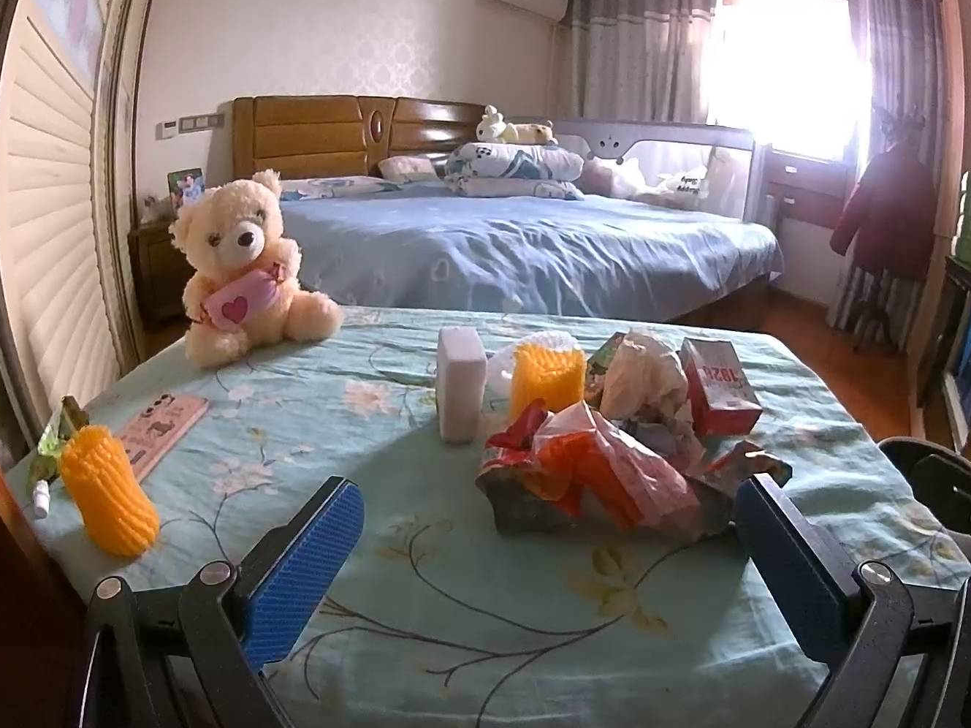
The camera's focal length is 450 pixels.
### If something were placed exactly halfway between the plush bear seen at [247, 264] and the white rectangular block seen at [462, 392], would it appear to the left of the plush bear seen at [247, 264]?
No.

### A tray lid slides in from the camera's right side. Which is hidden first: the white rectangular block seen at [462, 392] or the plush bear seen at [247, 264]?
The white rectangular block.

